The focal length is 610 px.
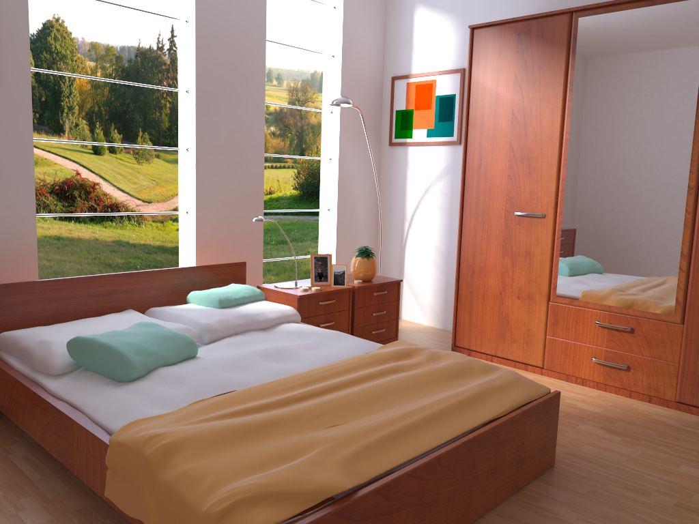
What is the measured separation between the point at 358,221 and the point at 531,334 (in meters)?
1.69

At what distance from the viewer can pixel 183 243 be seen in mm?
3714

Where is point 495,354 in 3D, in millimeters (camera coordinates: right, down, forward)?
(878, 555, 3631)

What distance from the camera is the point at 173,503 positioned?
151 centimetres

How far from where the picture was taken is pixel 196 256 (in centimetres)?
364

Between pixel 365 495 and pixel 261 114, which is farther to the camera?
pixel 261 114

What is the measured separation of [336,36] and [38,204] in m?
2.76

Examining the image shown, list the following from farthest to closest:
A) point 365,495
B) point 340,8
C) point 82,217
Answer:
point 82,217 > point 340,8 > point 365,495

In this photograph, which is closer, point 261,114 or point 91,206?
point 261,114

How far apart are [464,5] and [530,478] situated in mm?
3190

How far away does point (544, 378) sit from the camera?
338 cm

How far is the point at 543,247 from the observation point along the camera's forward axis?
3.37m

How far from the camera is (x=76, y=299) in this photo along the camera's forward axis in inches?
114

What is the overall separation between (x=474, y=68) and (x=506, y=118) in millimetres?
383

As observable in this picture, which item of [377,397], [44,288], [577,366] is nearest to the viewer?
[377,397]

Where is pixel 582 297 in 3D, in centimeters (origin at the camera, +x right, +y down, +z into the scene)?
(125, 19, 323)

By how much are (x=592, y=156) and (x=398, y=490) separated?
7.32ft

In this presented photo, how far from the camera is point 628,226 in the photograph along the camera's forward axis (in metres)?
3.04

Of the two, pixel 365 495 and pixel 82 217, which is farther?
pixel 82 217

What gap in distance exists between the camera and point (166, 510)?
1.53m

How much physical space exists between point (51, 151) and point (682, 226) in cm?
458

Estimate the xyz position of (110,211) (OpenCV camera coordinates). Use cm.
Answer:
(-210, -45, 533)

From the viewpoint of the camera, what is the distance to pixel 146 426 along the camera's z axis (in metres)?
1.76
